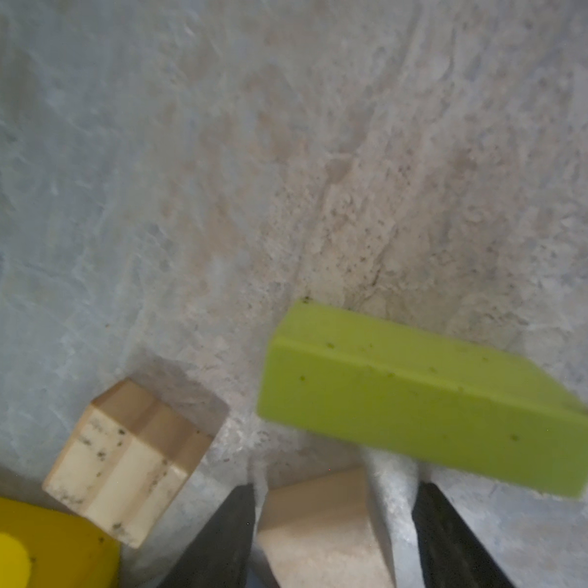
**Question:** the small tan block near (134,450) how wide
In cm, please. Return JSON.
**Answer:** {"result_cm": 2.9}

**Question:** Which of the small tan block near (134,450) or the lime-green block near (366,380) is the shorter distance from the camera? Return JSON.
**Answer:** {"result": "lime-green block"}

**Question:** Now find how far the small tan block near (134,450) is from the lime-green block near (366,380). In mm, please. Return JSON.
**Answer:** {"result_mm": 63}

